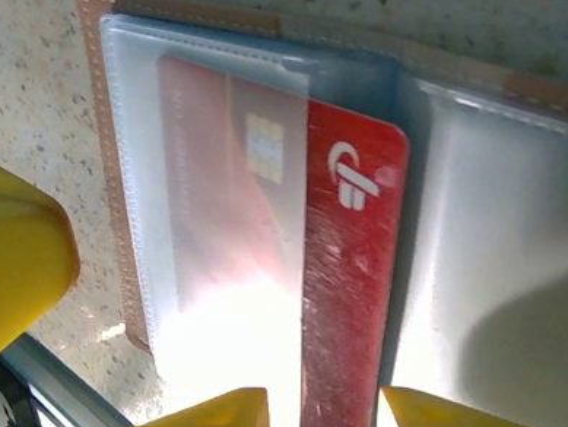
Operator: Which object has the greater depth, the spot at pixel (215, 192) or the white curled emblem at pixel (352, 177)?
Robot: the spot at pixel (215, 192)
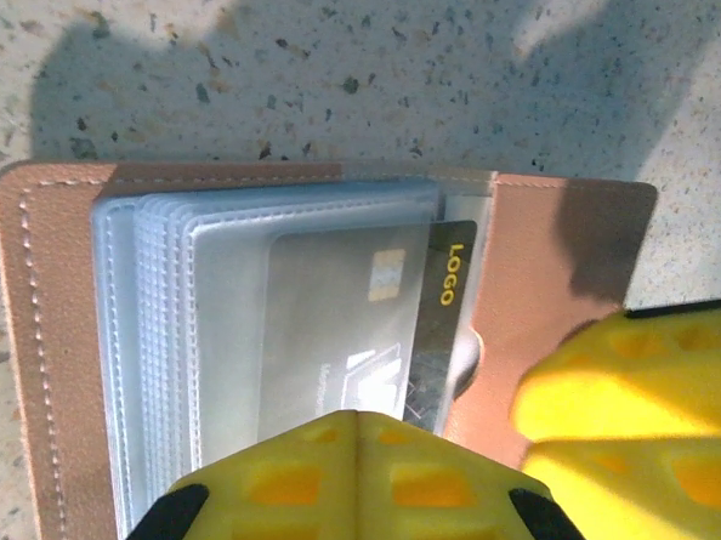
Operator: Which object has the greater depth, the credit card at pixel (440, 325) or the spot at pixel (515, 494)?
Robot: the credit card at pixel (440, 325)
